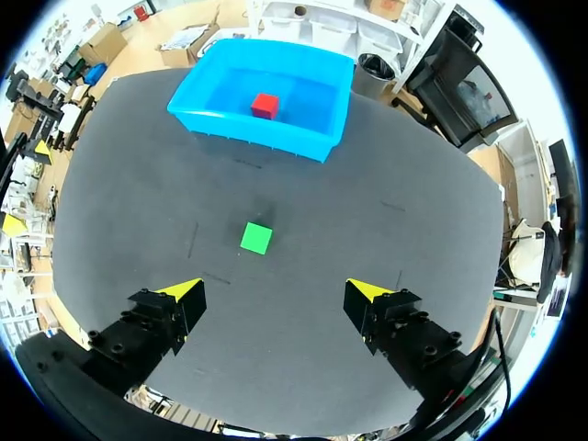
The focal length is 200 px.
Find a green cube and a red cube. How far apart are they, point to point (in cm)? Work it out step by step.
Green cube: at (256, 238), depth ≈ 21.7 cm
Red cube: at (265, 105), depth ≈ 23.4 cm
Offset in the image plane ≈ 17.5 cm
Depth offset = 23.4 − 21.7 = 1.7 cm
Distance = √(offset in the image plane² + depth offset²) = √(17.5² + 1.7²) = 17.6 cm
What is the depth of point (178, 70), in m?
0.287
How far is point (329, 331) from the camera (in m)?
0.228
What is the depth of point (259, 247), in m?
0.215
